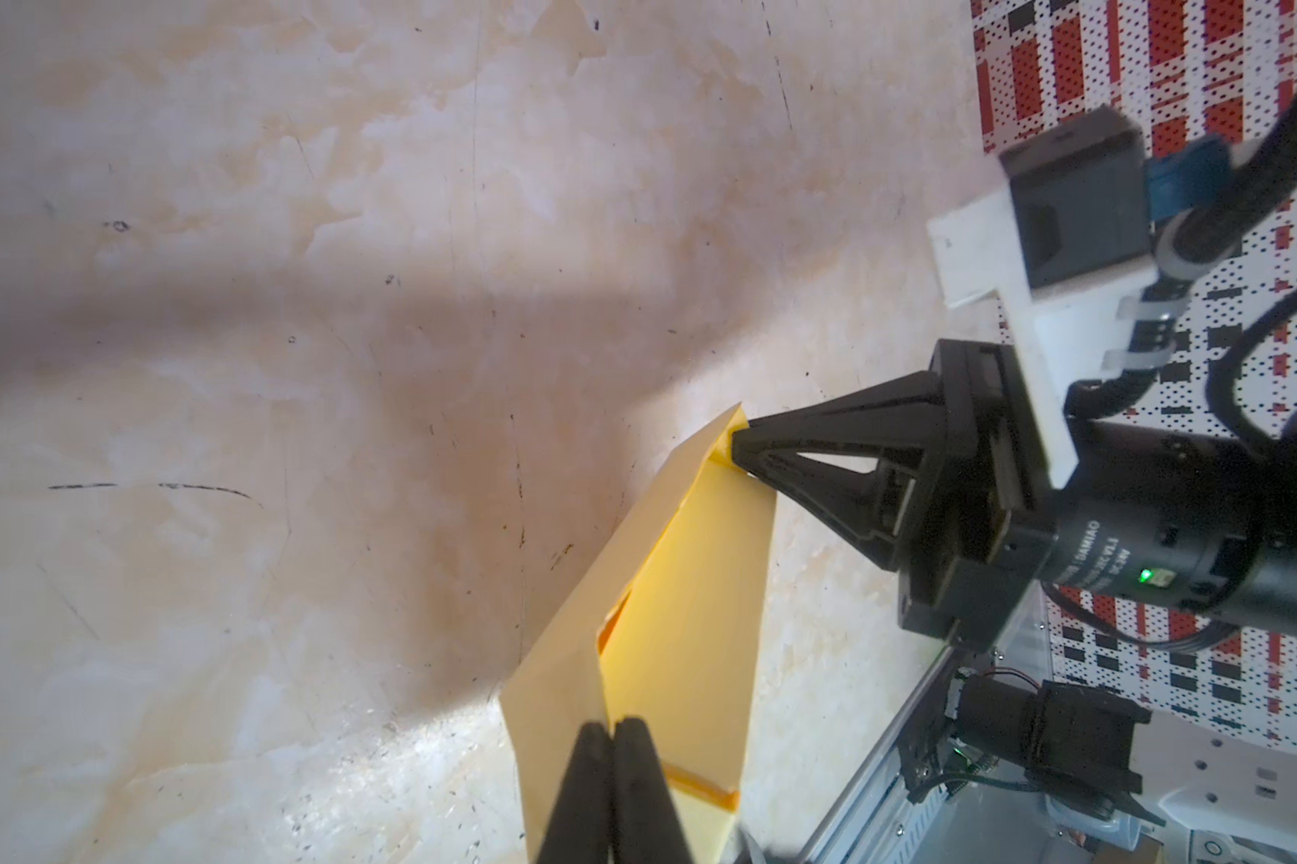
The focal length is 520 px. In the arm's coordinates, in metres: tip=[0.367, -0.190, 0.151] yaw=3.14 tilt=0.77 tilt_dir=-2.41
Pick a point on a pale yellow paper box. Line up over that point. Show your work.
Pale yellow paper box: at (700, 520)
Where the gripper would land: (398, 600)
Gap right in the image ≈ 0.104 m
Gap up in the image ≈ 0.028 m
Image right, in the arm's axes = (cos(yaw), sin(yaw)) = (cos(3.14), sin(3.14)) = (-1.000, 0.002)
Image up, in the arm's axes = (-sin(yaw), cos(yaw)) = (-0.002, -1.000)
Move = gap right × image right + gap up × image up = 0.104 × (-1.000, 0.002) + 0.028 × (-0.002, -1.000) = (-0.104, -0.028) m
Goal = tip + move = (0.367, -0.190) + (-0.104, -0.028) = (0.263, -0.218) m
Length of the move = √((-0.104)² + (-0.028)²) = 0.108 m
Lined up before moving (within 0.02 m)? 0.108 ≥ 0.02, so no
